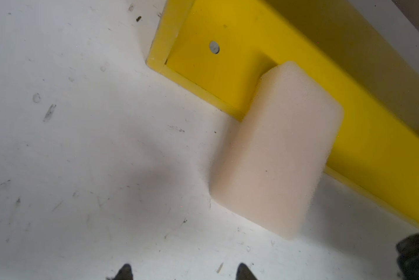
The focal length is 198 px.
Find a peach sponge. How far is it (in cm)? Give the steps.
Location: (277, 149)
Endpoints: (244, 217), (315, 81)
Apparent size = √((315 − 244)² + (217 − 81)²) = 153 px
Actual size ≈ 11.4 cm
Distance from the camera = focal length × actual size / apparent size = 198 × 11.4 / 153 = 14.8 cm
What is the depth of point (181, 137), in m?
0.155
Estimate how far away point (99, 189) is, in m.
0.130
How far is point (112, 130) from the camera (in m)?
0.137
